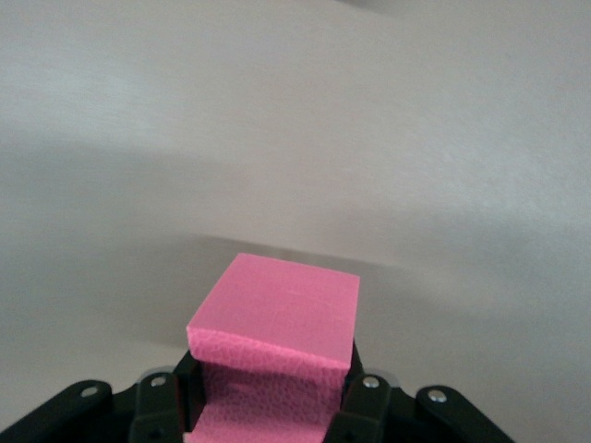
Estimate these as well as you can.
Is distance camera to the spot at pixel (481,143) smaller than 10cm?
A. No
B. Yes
A
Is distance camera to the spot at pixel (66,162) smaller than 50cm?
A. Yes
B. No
A
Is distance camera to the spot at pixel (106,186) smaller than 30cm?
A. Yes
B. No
A
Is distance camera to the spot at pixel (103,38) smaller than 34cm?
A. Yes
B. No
A
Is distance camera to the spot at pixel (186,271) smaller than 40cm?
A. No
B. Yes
B
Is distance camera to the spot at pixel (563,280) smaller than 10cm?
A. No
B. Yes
A
